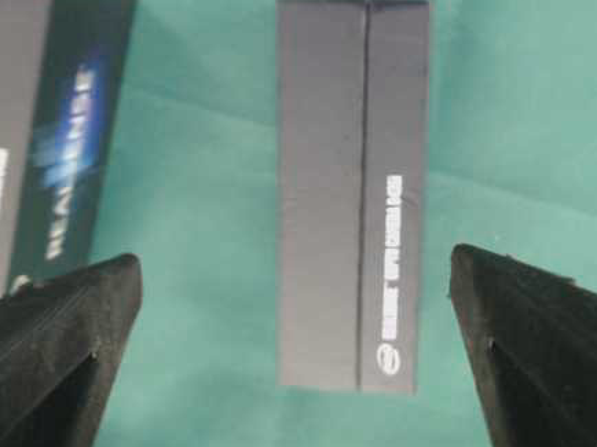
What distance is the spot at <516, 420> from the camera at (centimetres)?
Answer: I'd estimate 12.9 centimetres.
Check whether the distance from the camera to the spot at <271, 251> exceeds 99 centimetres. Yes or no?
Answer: No
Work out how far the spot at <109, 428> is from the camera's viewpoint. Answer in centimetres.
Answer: Around 44.4 centimetres.
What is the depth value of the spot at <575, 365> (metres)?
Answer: Close to 0.106 metres.
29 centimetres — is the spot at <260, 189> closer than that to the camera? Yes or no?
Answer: No
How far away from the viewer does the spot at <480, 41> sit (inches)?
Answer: 14.8 inches.
